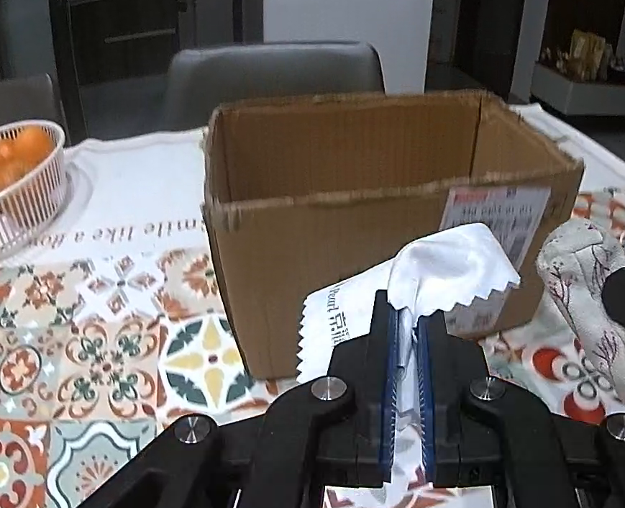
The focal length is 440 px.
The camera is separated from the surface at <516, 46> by 243 centimeters.
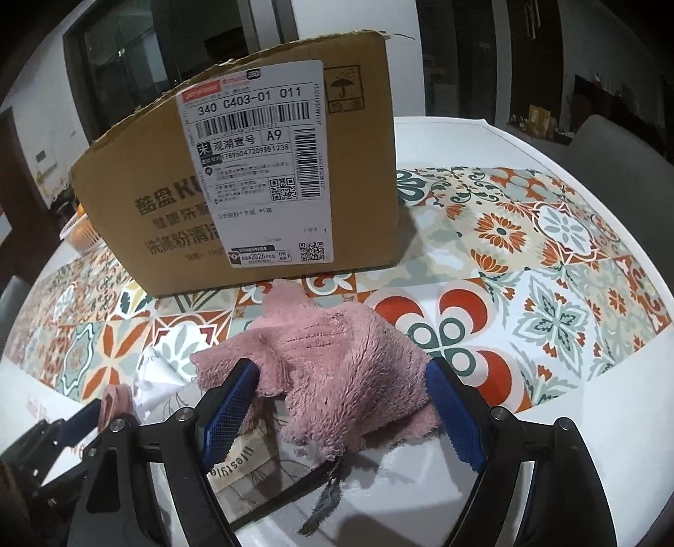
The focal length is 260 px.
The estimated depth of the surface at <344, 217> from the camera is 15 centimeters.
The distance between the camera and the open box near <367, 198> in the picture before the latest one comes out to 22 centimeters.
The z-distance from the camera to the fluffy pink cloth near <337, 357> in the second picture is 11 centimeters.
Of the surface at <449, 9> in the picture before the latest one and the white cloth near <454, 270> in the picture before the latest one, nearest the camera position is the white cloth near <454, 270> in the picture before the latest one.
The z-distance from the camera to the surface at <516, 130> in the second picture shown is 148 centimeters.
